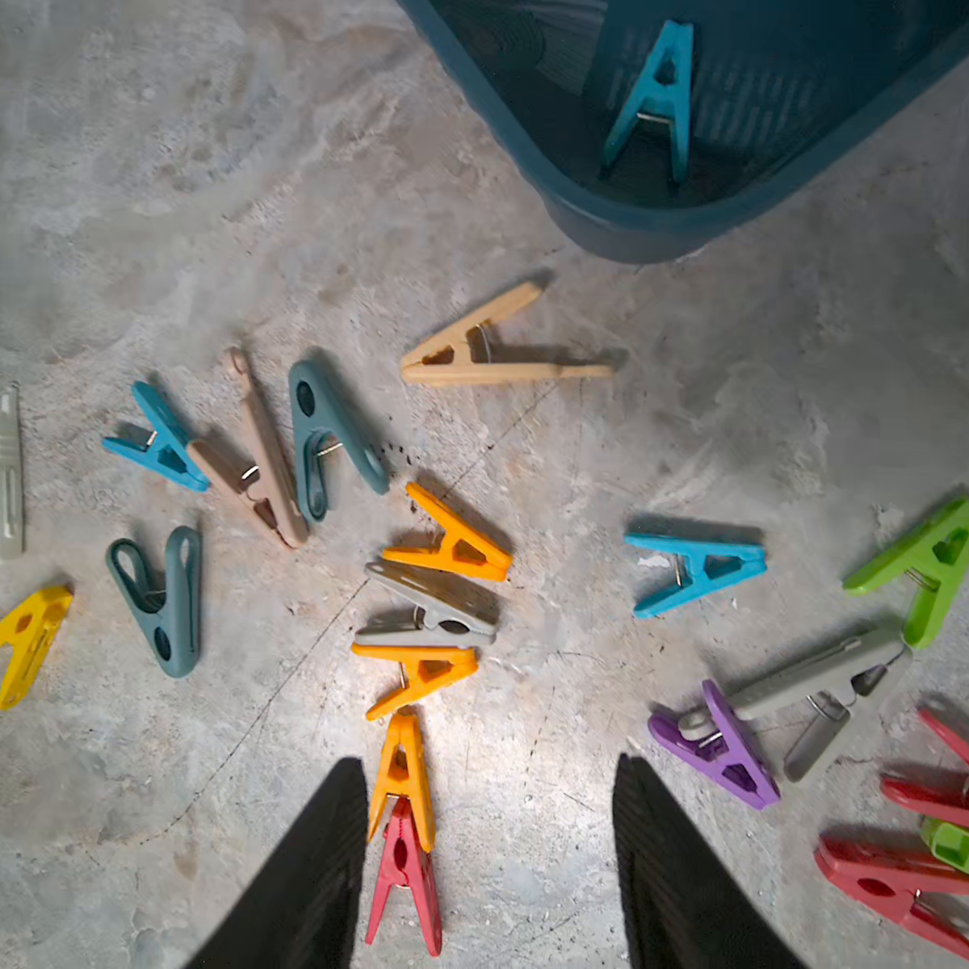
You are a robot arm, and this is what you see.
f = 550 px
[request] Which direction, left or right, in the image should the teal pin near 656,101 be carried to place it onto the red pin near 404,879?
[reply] left
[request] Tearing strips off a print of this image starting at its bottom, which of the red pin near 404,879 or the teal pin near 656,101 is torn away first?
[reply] the red pin
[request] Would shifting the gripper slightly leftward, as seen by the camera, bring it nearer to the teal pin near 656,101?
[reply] no
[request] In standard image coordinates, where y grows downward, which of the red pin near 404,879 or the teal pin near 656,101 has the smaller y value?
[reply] the teal pin
